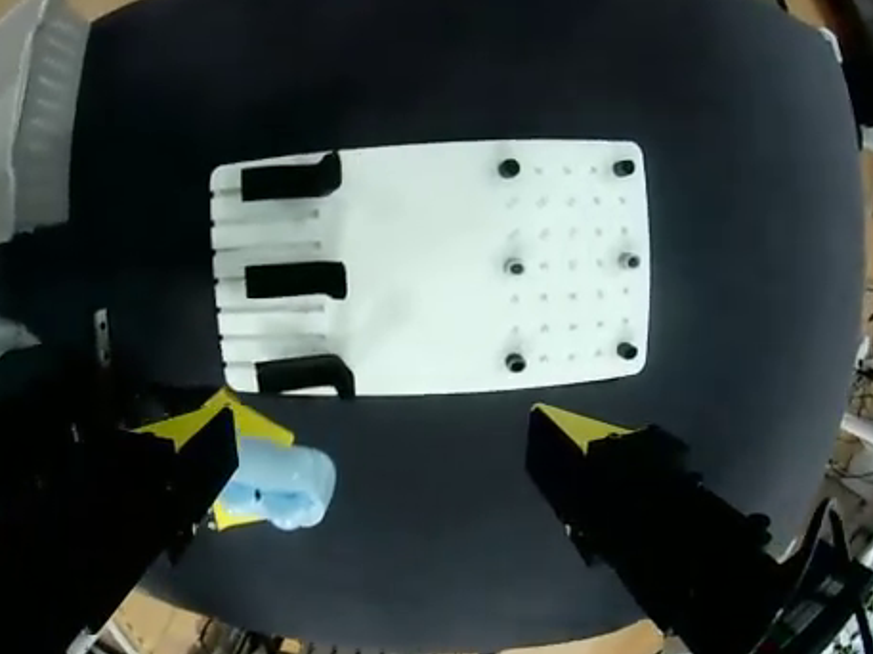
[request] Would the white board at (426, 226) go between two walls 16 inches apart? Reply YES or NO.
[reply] YES
